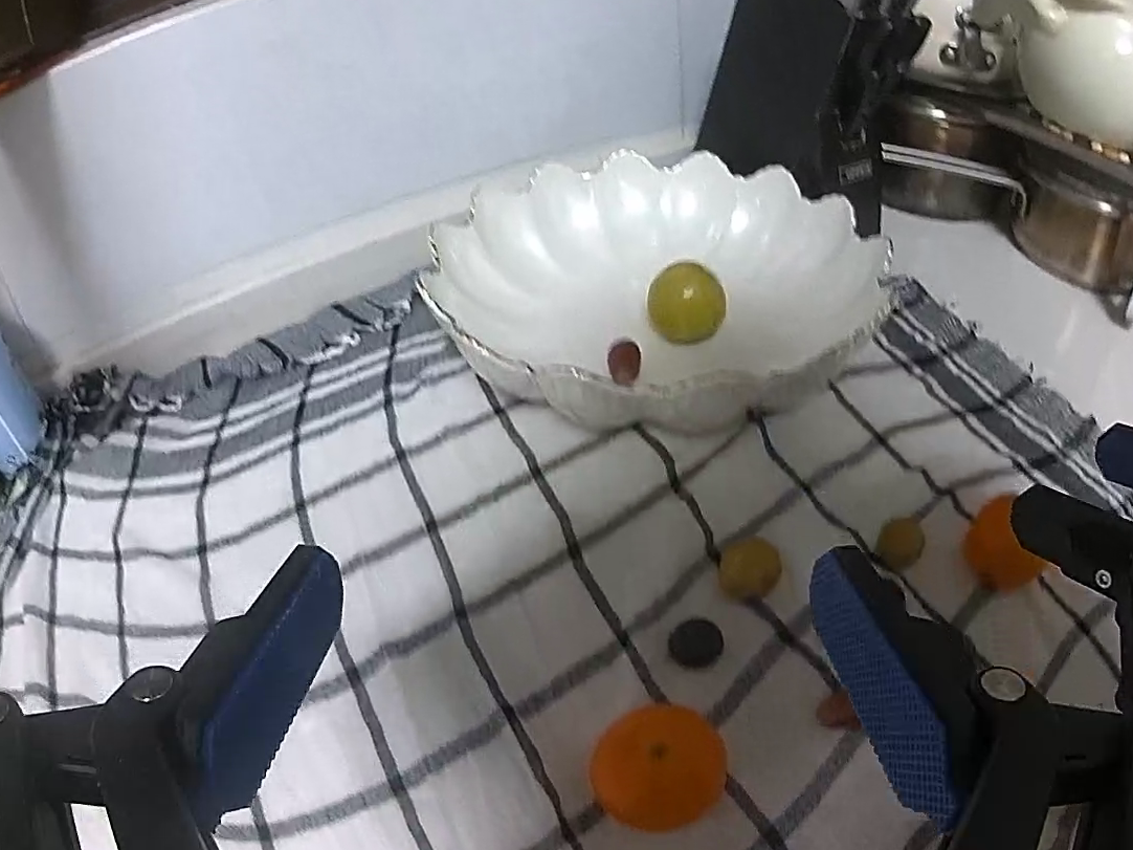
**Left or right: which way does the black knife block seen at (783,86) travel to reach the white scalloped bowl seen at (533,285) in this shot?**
Left.

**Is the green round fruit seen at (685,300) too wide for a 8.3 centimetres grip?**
No.

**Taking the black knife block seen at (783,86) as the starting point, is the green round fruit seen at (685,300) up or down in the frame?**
Down.

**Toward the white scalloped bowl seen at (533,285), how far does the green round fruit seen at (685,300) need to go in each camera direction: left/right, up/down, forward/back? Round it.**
Left 9 centimetres, up 2 centimetres, forward 8 centimetres.

